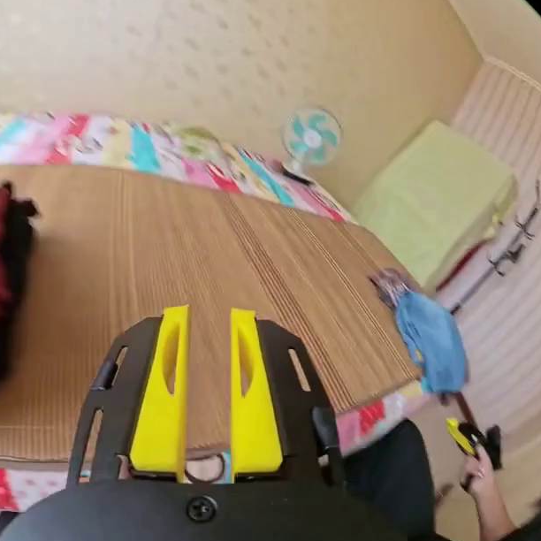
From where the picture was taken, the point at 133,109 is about 44.9 inches away.
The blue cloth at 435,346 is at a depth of 29.2 inches.
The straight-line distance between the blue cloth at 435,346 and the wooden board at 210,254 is 30.4 inches.
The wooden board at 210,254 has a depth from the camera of 22.6 inches.
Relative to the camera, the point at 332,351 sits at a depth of 20.9 inches.
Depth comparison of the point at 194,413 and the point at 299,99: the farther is the point at 299,99.
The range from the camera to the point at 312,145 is 56.6 inches.
